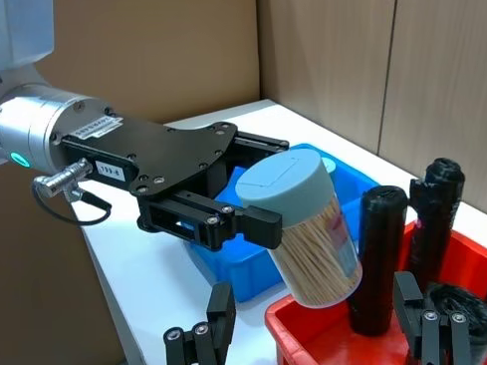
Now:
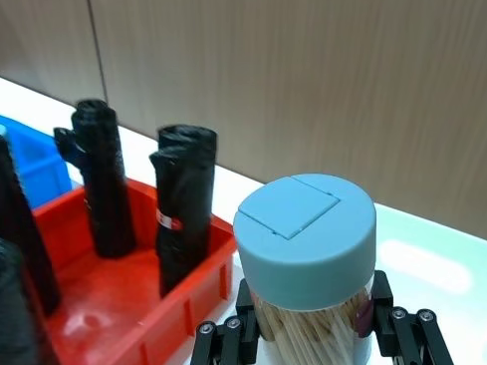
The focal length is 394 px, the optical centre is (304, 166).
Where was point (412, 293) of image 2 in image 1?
out of view
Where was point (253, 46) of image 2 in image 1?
out of view
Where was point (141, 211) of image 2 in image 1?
[452, 257]
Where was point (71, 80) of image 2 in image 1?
[349, 117]
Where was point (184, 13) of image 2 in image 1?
out of view
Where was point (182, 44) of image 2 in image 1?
[482, 101]
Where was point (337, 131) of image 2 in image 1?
out of view
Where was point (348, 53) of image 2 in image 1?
out of view
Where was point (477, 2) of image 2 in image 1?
out of view
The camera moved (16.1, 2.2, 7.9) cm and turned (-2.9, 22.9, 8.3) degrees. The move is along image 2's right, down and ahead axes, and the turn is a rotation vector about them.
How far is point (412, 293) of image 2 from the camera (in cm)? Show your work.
Match in image 1: out of view, so can't triangulate
Depth ≈ 36.6 cm
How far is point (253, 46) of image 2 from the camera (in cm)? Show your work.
Match in image 1: out of view, so can't triangulate
Depth ≈ 46.5 cm
